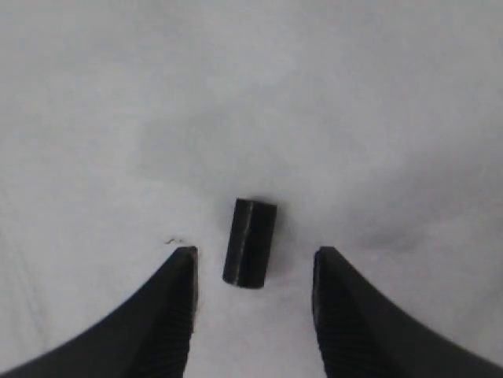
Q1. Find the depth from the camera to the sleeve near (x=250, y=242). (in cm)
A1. That's 15.8 cm.

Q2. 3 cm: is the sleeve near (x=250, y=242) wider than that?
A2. no

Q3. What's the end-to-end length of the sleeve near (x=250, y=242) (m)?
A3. Maybe 0.036 m.

